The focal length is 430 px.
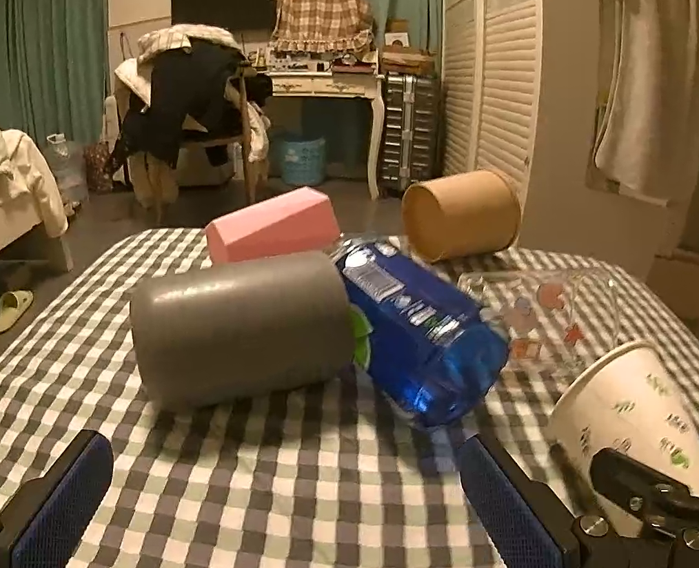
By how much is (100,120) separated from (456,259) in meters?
3.071

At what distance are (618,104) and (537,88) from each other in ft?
0.940

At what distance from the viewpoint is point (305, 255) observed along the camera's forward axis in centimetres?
22.0

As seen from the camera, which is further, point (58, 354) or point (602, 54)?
point (602, 54)

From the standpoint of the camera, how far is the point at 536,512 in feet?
0.240

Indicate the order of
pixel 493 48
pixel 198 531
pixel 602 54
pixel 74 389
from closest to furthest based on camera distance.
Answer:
pixel 198 531 < pixel 74 389 < pixel 602 54 < pixel 493 48

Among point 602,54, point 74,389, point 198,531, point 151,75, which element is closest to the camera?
point 198,531

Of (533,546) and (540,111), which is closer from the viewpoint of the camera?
(533,546)

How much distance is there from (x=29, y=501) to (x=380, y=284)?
0.177m

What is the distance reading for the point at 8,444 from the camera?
0.511 feet

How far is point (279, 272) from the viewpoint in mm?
204

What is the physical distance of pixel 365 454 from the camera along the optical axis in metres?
0.191

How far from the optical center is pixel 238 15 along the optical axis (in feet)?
7.205

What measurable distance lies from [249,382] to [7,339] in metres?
1.257

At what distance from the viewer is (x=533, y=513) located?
0.073 meters

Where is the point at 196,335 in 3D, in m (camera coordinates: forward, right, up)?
(0.178, -0.067, -0.022)

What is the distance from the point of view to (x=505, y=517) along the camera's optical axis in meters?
0.083

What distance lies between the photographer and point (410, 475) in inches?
7.02

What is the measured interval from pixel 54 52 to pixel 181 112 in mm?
2117

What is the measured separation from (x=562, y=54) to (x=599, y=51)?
14.3 cm

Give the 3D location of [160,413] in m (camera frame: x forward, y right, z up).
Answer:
(0.199, -0.098, -0.067)

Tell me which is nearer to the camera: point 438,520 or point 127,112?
point 438,520

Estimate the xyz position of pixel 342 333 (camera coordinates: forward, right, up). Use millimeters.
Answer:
(205, -3, -24)
